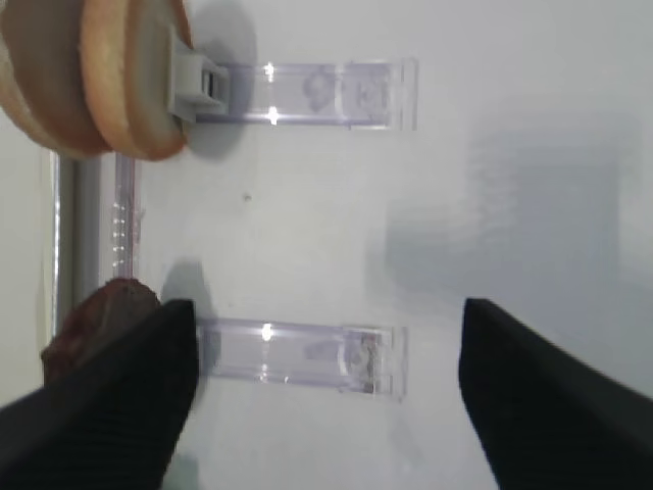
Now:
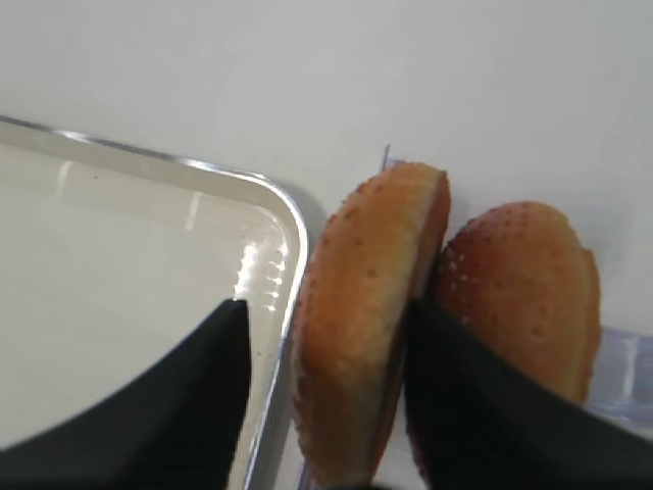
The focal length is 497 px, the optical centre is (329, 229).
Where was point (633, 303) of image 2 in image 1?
[305, 47]
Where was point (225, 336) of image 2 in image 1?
on the gripper
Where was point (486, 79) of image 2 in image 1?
out of view
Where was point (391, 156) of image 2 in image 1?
out of view
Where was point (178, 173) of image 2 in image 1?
out of view
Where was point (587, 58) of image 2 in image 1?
out of view
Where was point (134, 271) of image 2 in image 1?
out of view
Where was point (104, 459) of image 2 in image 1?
on the gripper
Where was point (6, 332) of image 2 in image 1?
out of view
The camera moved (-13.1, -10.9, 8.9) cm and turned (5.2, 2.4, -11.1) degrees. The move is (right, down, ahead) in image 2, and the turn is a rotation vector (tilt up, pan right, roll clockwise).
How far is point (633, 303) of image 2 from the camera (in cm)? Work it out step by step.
In image 1: (305, 47)
Lens distortion: small
Without the rotation = (305, 47) rotated by (-5.2, -2.4, 11.1) degrees = (315, 93)
Parallax in x = 315 - 633 = -318 px
Pixels from centre = 315 - 329 = -14 px
Depth = (focal length * move right - pixels from centre * move ahead) / parallax = (497 * (-13.1) - (-14) * 8.9) / (-318) = (-6510.7 - (-124.6)) / (-318) = -6386.1 / (-318) = 20.1 cm
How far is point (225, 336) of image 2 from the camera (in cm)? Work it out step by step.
In image 1: it moves with the camera, so can't triangulate
Estimated depth ~ 9.7 cm
